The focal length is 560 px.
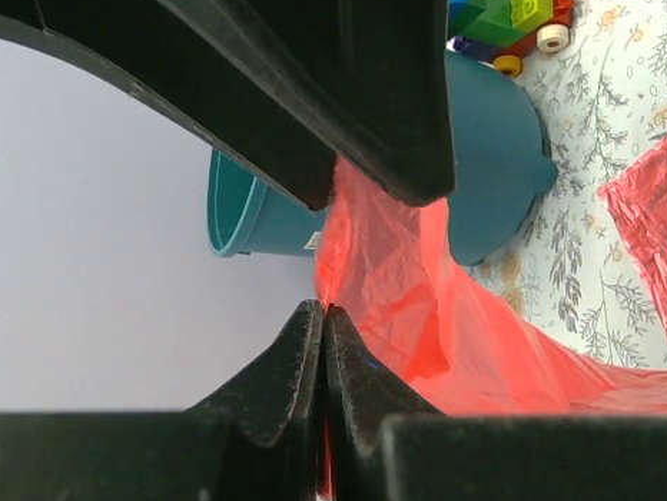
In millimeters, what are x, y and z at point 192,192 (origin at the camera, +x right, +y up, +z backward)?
(-162, 67, -645)

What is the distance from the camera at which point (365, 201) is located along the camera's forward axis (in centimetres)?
15.9

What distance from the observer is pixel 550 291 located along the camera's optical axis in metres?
0.497

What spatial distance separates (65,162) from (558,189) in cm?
50.3

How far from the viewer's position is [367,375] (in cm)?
9.3

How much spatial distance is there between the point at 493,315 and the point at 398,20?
0.115 metres

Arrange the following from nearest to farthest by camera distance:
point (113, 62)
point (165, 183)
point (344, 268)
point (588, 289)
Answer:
point (113, 62)
point (344, 268)
point (588, 289)
point (165, 183)

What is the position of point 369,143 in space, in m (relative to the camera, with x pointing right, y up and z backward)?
(0.007, 0.020, -0.105)

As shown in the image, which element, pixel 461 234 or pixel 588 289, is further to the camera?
pixel 461 234

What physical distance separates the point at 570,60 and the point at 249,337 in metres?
0.436

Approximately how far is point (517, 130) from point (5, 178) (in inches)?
20.09

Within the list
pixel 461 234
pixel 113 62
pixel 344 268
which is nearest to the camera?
pixel 113 62

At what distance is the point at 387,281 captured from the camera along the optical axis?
0.161 metres

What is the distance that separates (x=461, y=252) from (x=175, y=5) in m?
0.461

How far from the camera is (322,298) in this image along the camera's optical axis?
0.478ft

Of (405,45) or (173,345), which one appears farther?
(173,345)

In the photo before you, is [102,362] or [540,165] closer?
[540,165]

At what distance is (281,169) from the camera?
5.89 inches

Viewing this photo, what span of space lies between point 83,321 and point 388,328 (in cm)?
50.8

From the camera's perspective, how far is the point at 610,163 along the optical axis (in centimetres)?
45.5

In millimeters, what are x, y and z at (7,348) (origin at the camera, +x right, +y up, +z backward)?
(-325, -98, -554)

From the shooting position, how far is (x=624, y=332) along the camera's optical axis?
421mm

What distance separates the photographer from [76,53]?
0.125 metres
